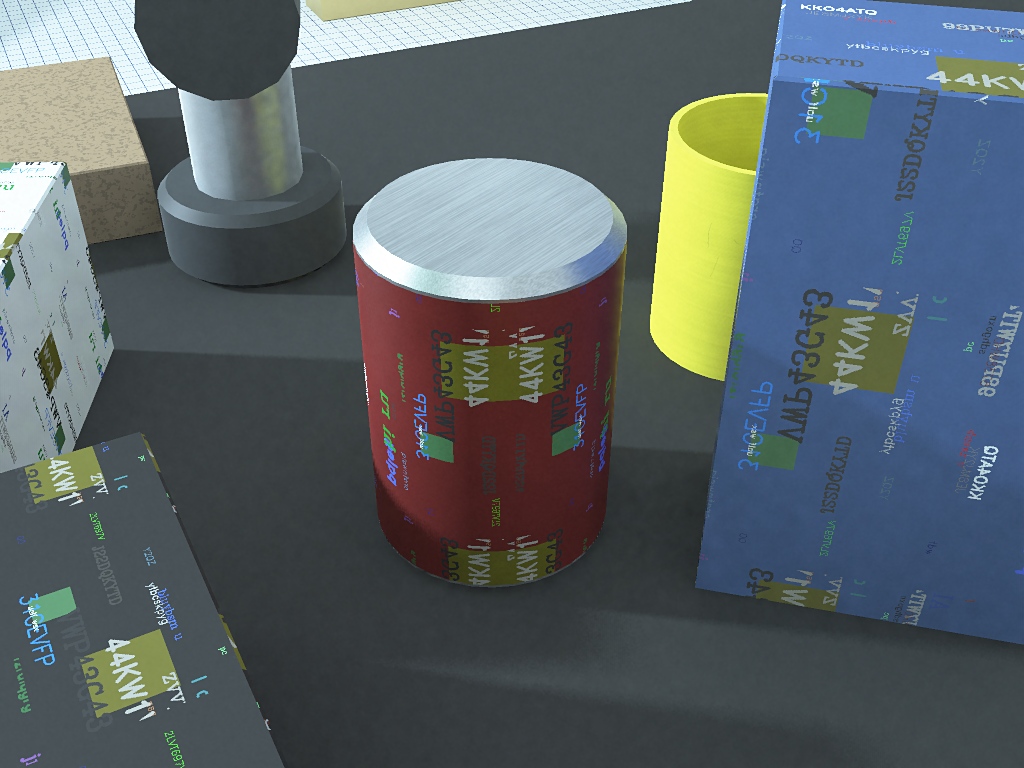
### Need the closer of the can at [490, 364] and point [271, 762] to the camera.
point [271, 762]

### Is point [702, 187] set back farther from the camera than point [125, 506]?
yes

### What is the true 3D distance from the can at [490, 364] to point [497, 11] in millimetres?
2759 millimeters

